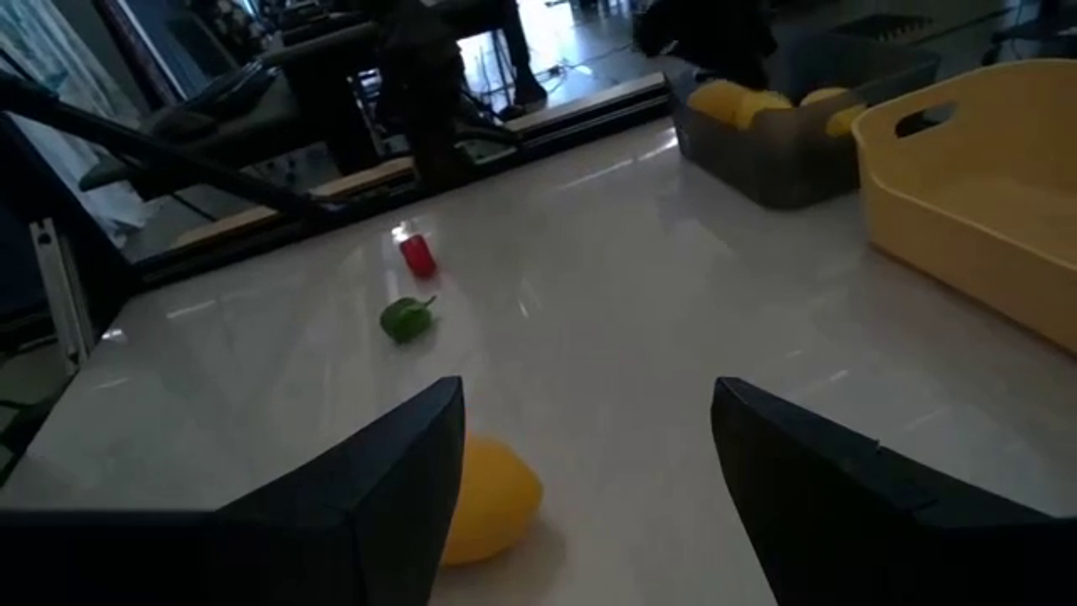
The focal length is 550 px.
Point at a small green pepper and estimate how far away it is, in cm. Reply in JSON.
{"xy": [406, 317], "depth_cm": 38.1}
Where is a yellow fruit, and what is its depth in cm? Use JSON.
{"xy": [498, 499], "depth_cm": 22.4}
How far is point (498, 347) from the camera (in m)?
0.36
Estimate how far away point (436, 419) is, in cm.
8.5
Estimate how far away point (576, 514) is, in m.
0.25
